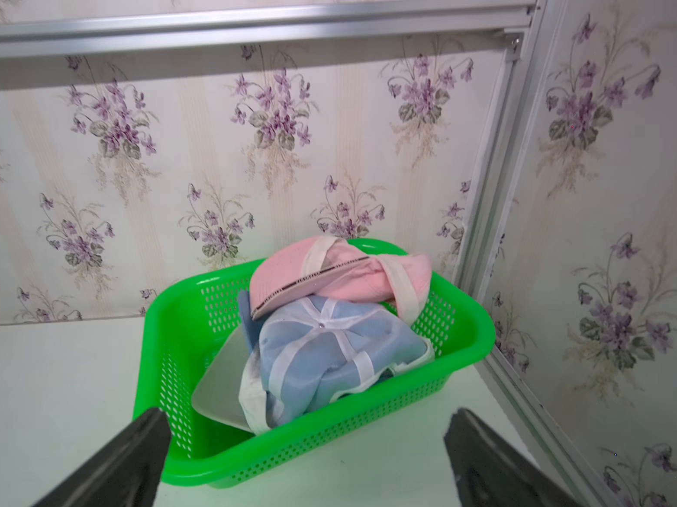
### if the hand moves 350 mm straight ahead, does it still fall short of the pink cloth baseball cap near <350, 281>
(Y/N)
N.

### Do you know how far the fingertips are from the light blue cloth baseball cap near <333, 355>? Reply in plain English.
The fingertips are 181 mm from the light blue cloth baseball cap near <333, 355>.

### How far is the pale grey brim near <220, 395> from my fingertips? Reply in plain English.
The pale grey brim near <220, 395> is 296 mm away.

### right of the claw: the pink cloth baseball cap near <350, 281>? (Y/N)
Y.

